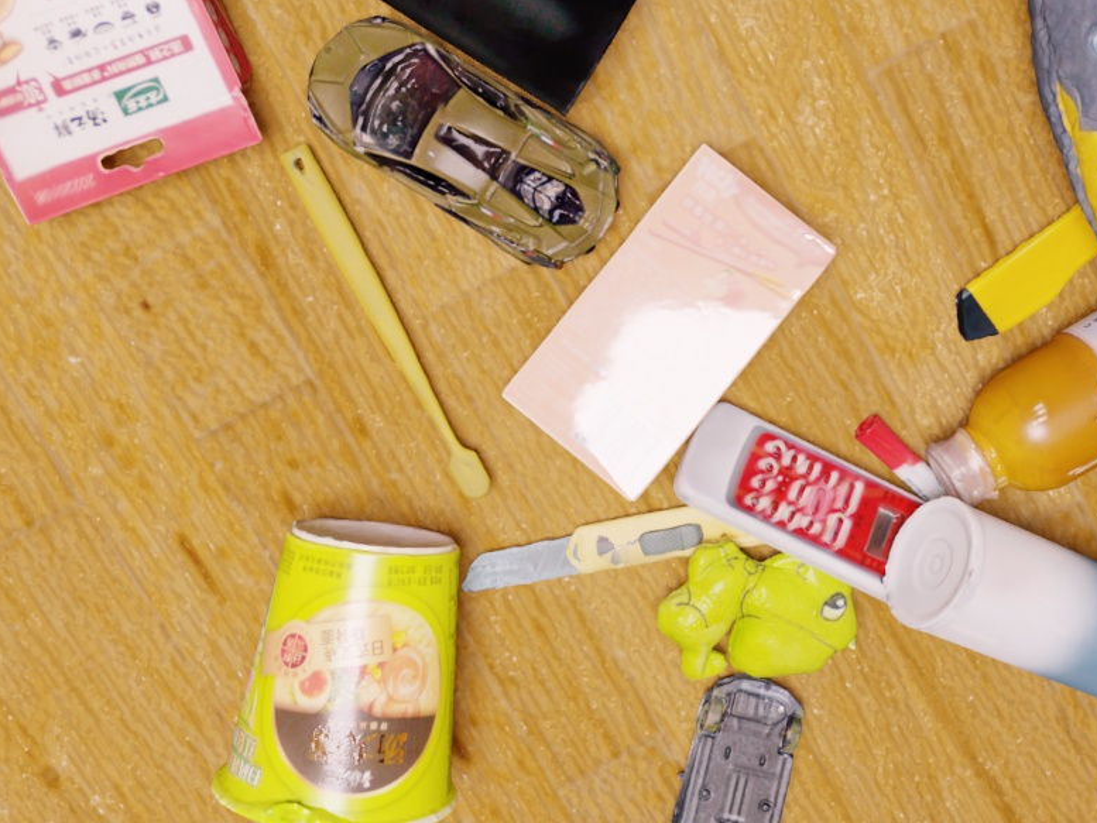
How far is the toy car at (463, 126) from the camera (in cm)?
60.9
